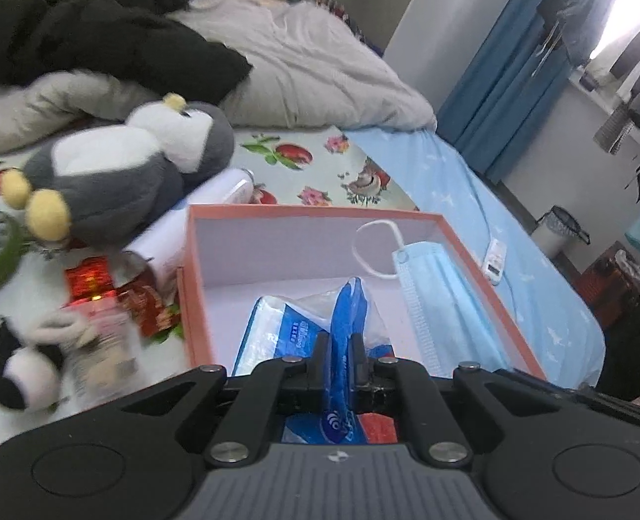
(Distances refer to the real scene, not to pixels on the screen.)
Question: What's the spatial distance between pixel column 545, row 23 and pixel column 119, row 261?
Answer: 205.8 cm

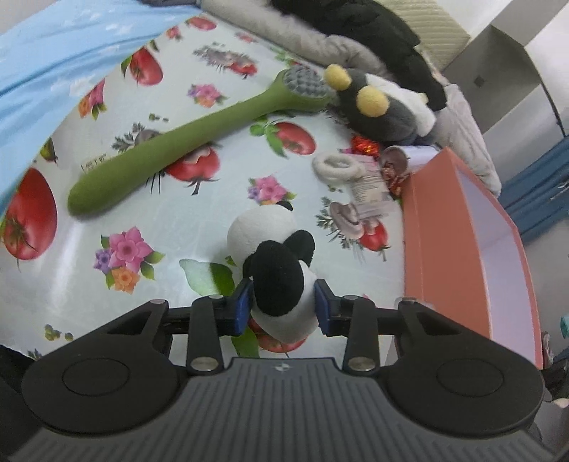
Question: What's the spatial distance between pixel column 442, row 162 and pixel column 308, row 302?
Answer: 38.0 cm

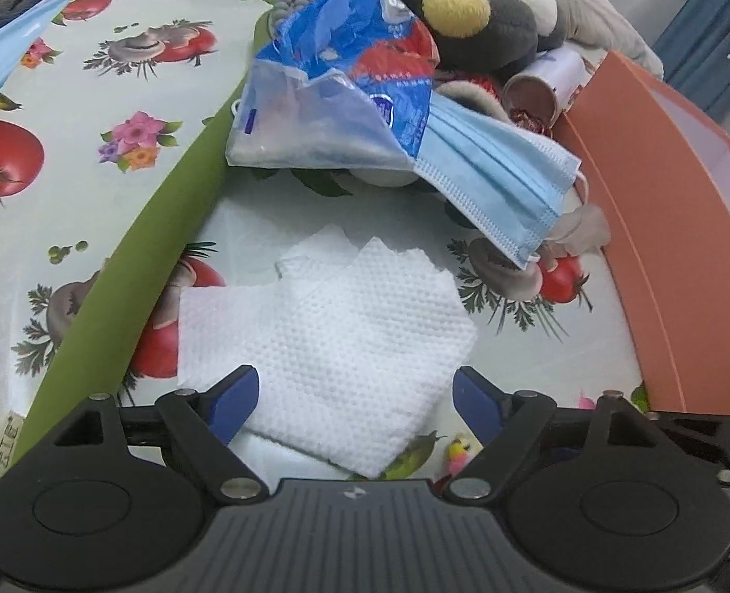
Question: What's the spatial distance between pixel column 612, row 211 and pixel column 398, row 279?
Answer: 21.5 cm

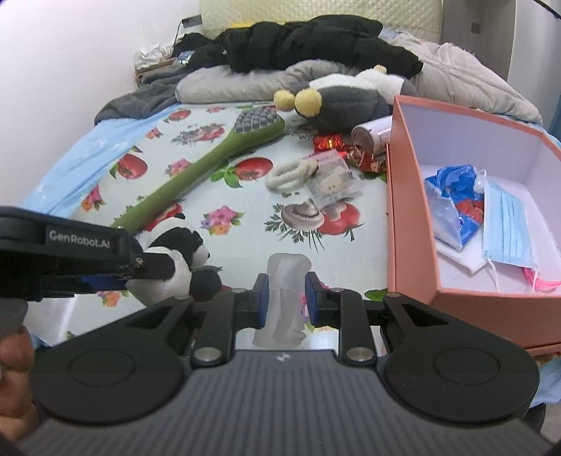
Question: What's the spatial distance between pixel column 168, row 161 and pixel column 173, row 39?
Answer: 182.9 cm

